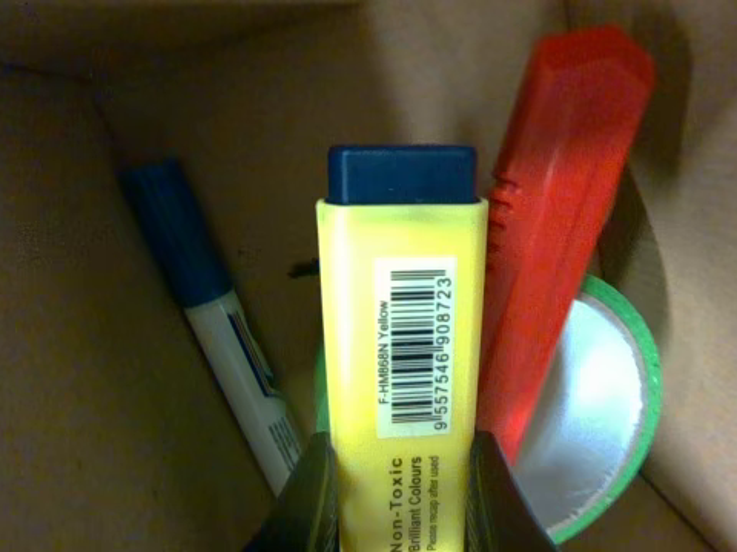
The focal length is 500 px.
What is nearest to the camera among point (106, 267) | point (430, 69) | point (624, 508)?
point (106, 267)

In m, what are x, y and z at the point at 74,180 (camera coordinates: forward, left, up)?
(0.118, 0.067, 0.022)

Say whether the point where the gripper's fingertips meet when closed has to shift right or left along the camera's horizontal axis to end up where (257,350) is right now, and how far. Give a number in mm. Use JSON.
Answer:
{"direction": "left", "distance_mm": 40}

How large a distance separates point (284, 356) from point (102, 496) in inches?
2.79

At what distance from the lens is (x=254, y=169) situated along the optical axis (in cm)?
14.3

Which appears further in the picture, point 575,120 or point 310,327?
point 310,327

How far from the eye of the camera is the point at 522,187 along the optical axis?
0.090m

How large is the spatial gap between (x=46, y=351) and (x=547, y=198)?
9.6 cm

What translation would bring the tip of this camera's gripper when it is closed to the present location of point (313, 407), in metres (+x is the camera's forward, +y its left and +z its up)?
(0.073, 0.024, -0.009)

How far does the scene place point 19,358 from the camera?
89 mm

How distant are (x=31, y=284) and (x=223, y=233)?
0.057 m

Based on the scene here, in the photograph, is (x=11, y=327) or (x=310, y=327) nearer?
(x=11, y=327)

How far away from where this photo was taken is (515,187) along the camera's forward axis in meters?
0.092

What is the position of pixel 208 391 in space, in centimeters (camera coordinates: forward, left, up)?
(14.6, 4.6, -3.3)

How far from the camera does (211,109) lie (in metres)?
0.138

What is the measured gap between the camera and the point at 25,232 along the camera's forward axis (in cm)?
9.9

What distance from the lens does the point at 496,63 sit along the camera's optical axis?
0.142 meters

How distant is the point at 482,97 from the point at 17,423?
0.133m

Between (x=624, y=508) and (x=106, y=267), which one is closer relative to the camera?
(x=106, y=267)

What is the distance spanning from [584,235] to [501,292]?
0.019m

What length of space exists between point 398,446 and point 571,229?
5.2 centimetres

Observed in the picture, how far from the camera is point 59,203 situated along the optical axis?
0.111 m

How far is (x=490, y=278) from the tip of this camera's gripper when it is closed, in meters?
0.038

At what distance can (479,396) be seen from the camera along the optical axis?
105mm

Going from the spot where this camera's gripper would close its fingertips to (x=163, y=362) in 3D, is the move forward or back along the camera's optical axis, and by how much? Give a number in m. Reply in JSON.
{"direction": "forward", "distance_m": 0.035}

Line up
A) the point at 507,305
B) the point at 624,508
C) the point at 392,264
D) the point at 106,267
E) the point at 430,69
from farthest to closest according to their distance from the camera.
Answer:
the point at 624,508 > the point at 430,69 > the point at 106,267 > the point at 507,305 > the point at 392,264

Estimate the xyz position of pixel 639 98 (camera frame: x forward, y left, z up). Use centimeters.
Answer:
(8.6, -4.9, 3.2)
